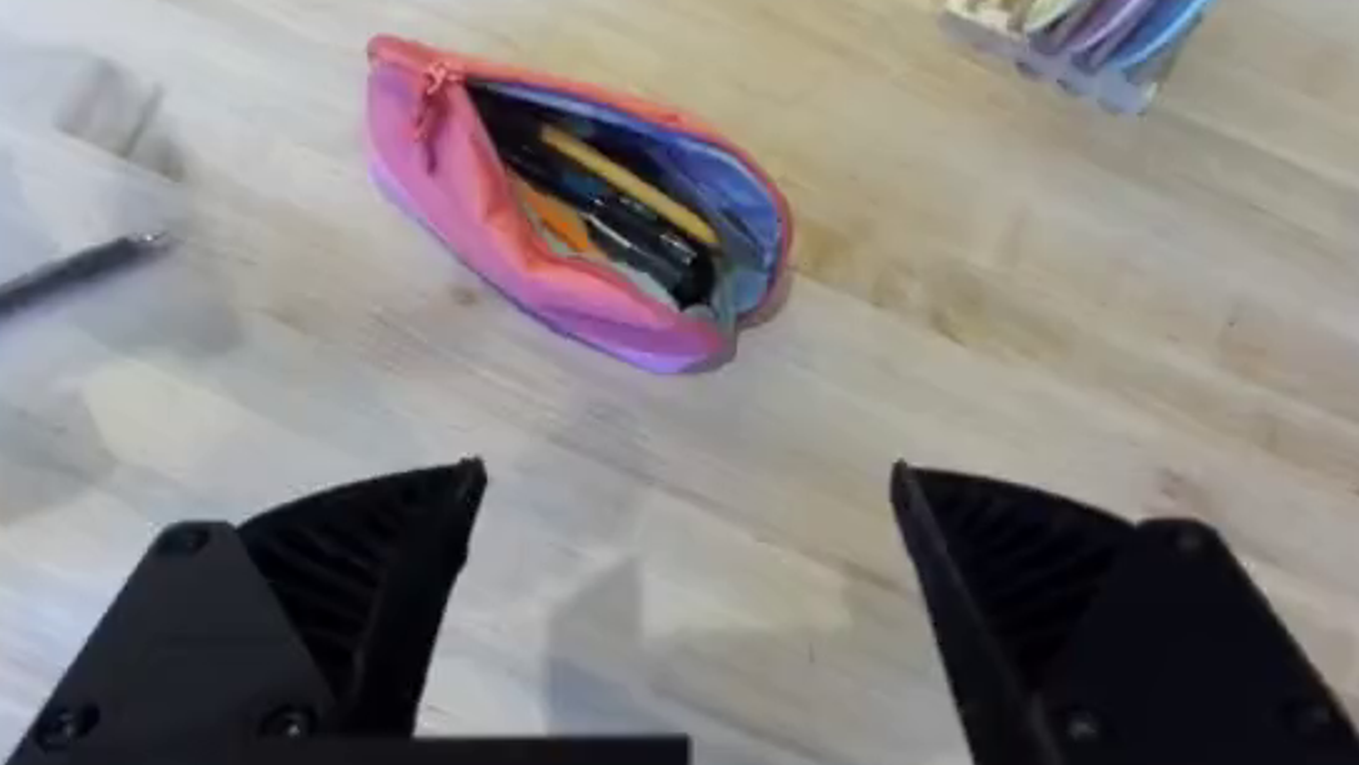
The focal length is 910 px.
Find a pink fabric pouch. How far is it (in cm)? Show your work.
Location: (443, 173)
Endpoints: (368, 111), (779, 292)
Span in the image = sqrt((779 - 368)^2 + (292 - 111)^2) = 449 px
Physical span: about 21.8 cm
Depth = focal length * physical span / span in the image = 910 * 21.8 / 449 = 44.2 cm
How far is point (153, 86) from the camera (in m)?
0.494
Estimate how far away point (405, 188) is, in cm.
46.2
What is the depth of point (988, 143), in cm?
51.4
